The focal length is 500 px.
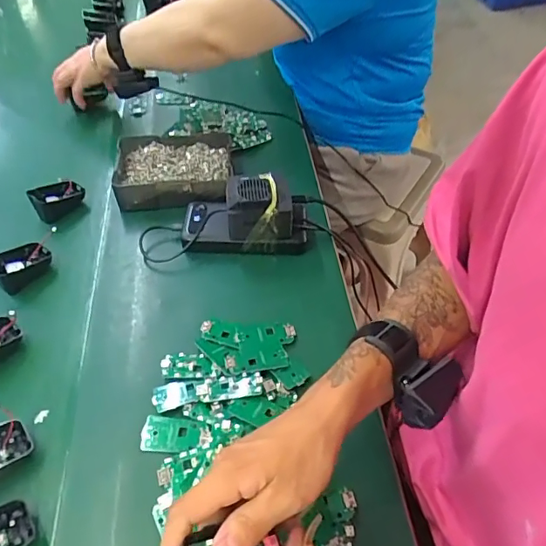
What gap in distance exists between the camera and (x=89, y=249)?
2.142ft

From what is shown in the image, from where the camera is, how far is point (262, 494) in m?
0.323

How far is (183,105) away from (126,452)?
62.3 cm

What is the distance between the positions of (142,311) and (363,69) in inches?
21.67

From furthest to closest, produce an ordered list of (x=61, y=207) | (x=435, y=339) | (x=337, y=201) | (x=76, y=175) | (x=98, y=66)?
(x=76, y=175), (x=337, y=201), (x=98, y=66), (x=61, y=207), (x=435, y=339)

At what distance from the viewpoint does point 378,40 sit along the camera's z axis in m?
0.803

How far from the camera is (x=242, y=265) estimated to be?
620mm

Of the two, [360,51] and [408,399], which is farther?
[360,51]

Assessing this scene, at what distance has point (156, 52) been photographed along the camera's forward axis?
0.679 m

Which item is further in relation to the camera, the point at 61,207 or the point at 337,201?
the point at 337,201

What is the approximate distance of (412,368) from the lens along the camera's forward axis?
405 millimetres

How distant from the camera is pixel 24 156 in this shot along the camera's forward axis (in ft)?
3.313

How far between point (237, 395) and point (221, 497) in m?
0.164

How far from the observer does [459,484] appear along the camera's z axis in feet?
1.378

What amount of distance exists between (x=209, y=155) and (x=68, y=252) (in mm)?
235

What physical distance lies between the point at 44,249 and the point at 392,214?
671mm

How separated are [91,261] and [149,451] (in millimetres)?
284

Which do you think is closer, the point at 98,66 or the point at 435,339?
the point at 435,339

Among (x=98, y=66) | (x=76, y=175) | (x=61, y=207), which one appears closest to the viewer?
(x=61, y=207)

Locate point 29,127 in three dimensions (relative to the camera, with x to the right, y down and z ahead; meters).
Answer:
(-0.465, -0.277, 0.947)

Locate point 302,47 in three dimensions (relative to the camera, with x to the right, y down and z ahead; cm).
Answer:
(4.4, -33.6, 74.0)

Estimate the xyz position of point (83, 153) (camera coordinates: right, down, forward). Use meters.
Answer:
(-0.405, -0.254, 1.060)

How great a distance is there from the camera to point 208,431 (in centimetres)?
46.7
